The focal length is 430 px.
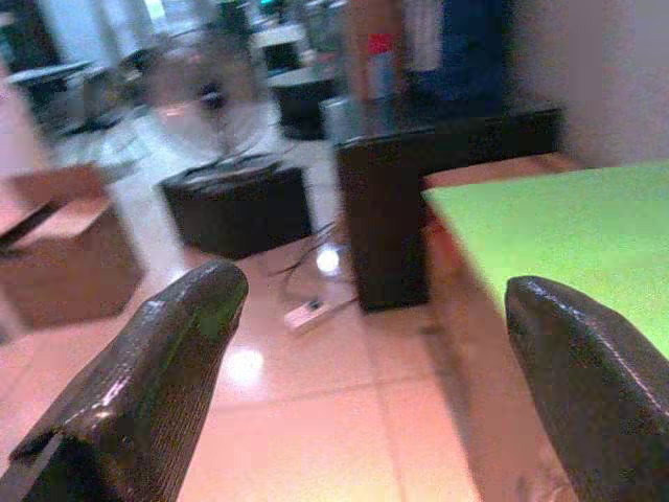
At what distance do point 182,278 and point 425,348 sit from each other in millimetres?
982

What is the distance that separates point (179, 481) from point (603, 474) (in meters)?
0.071

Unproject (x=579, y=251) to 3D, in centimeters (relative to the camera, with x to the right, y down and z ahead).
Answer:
(27.2, -0.3, 47.3)

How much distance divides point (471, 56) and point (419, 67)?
5.34 inches

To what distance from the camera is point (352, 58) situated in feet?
3.708

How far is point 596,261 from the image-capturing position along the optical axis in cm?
45.4

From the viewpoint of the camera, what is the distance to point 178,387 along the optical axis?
6.9cm

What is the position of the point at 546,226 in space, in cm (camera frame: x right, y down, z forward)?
(25.9, -3.4, 52.4)

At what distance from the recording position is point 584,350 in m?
0.072

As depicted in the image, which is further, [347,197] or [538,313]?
[347,197]

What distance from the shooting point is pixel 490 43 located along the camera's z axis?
1006 millimetres

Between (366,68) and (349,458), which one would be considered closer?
(349,458)

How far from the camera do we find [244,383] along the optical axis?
1.009 m

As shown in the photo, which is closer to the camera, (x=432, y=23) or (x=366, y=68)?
(x=432, y=23)

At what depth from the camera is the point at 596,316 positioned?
0.245 ft

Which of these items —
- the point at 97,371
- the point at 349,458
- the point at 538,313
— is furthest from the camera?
the point at 349,458

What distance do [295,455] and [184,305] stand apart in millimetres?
875

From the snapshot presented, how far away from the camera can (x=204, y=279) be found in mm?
88

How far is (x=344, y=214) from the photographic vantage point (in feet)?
3.205

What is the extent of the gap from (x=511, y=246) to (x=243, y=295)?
45.6 cm

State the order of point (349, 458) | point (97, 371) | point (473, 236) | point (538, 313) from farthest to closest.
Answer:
point (349, 458) → point (473, 236) → point (538, 313) → point (97, 371)

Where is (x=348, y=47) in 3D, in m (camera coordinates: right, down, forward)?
(0.031, -0.554, 1.132)
